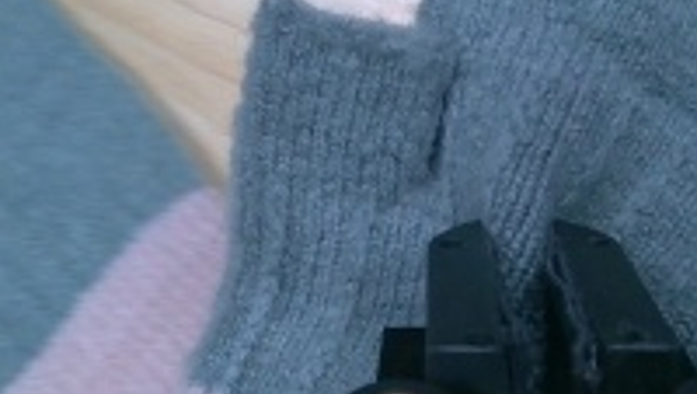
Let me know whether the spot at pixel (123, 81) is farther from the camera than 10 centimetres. yep
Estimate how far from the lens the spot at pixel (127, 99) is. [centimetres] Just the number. 22.4
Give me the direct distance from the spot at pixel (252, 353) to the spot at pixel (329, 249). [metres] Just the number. 0.027
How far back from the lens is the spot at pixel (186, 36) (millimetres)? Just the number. 231
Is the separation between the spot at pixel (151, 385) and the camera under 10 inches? yep
